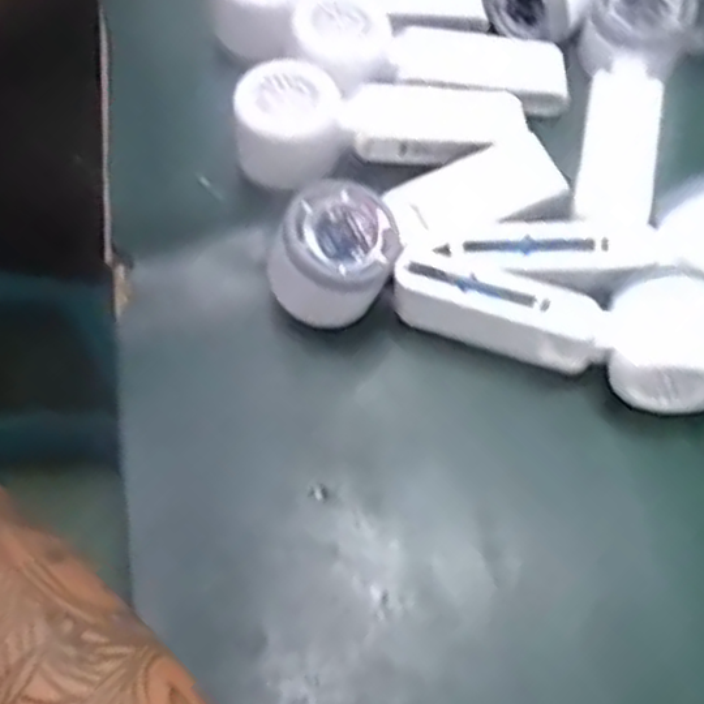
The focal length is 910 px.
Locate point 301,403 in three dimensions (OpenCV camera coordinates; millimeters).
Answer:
(-25, 25, 455)

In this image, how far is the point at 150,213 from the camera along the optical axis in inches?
19.91

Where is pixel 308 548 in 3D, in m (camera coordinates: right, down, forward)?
(-0.021, 0.092, 0.427)

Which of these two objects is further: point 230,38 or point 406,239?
point 230,38

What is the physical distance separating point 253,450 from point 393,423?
0.071 meters

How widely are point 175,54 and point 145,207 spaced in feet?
0.387

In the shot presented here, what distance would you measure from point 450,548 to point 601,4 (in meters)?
0.322

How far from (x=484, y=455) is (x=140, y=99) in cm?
29.4

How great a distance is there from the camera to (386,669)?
0.401m

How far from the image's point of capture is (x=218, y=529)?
424 millimetres

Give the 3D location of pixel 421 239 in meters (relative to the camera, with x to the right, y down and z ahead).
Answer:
(0.036, -0.059, 0.473)

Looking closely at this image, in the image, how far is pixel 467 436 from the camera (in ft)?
1.491

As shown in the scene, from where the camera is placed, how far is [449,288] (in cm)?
45.0

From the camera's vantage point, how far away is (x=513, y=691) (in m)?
0.398

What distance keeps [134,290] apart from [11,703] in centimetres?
24.5

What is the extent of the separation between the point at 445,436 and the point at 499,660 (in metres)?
0.109

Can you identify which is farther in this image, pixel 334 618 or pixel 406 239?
pixel 406 239

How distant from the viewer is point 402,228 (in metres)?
0.471

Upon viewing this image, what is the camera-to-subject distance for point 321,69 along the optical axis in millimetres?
493

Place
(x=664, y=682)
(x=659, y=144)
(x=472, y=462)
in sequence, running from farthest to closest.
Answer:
(x=659, y=144) → (x=472, y=462) → (x=664, y=682)

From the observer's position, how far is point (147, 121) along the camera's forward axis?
1.754 ft

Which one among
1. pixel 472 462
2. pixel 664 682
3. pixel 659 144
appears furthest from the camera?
pixel 659 144
